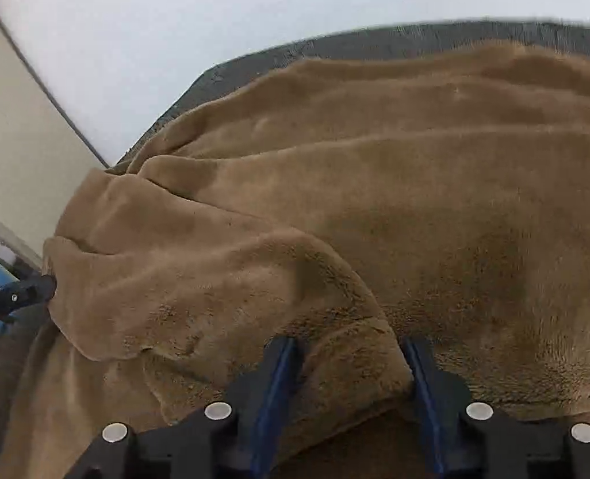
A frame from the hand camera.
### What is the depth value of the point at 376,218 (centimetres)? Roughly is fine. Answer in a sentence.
That's 15 cm.

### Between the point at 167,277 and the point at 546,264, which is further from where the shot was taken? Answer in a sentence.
The farther one is the point at 167,277.

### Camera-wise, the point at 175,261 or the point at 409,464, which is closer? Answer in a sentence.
The point at 409,464 is in front.

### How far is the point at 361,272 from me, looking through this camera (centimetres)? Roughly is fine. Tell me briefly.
Roughly 14 cm.

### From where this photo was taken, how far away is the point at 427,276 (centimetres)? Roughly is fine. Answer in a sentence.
The camera is 13 cm from the point at 427,276.

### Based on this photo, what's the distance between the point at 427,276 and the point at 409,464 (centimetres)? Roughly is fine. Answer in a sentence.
It's about 7 cm.

